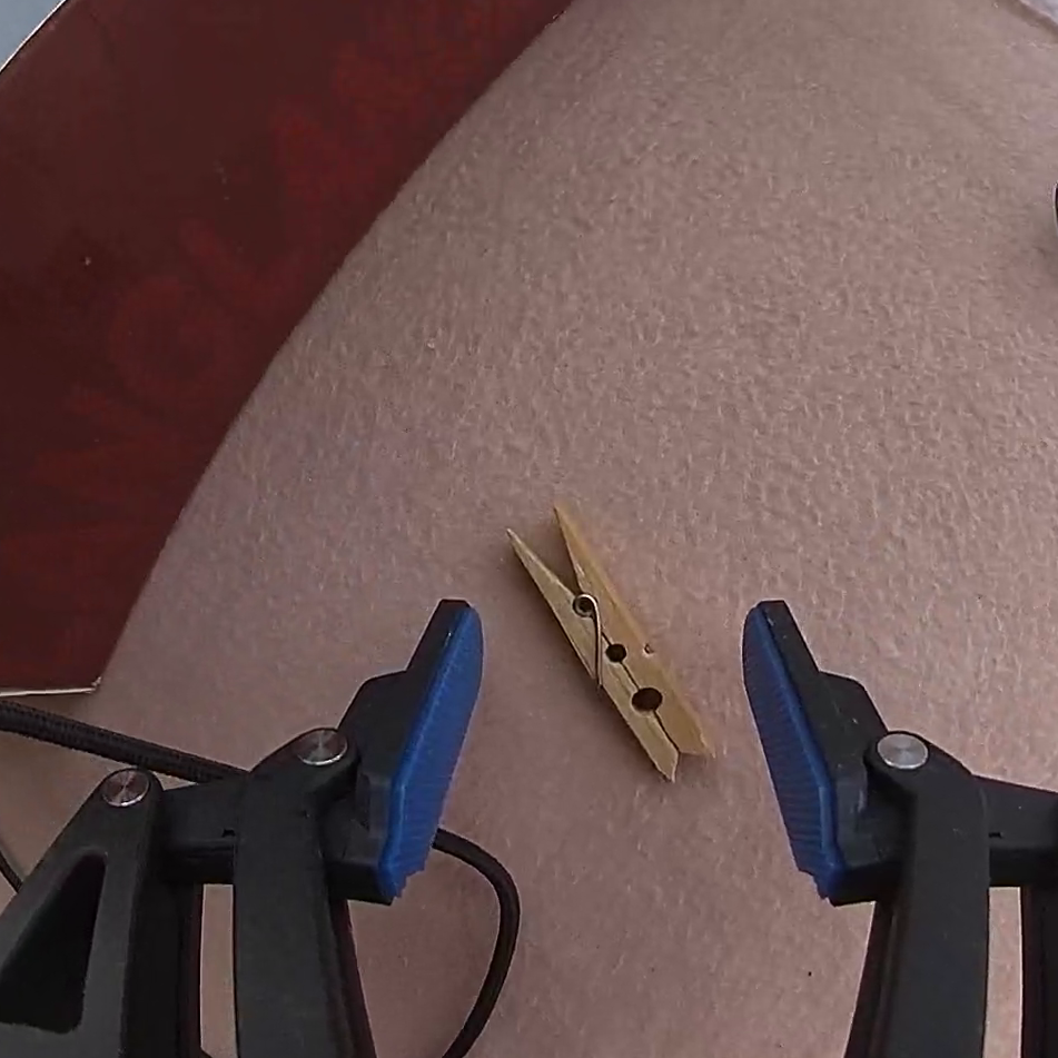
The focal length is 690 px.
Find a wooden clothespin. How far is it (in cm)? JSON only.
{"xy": [591, 613], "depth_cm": 13.0}
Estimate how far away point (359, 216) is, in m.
0.157
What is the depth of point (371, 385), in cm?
15.4
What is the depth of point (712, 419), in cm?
15.1
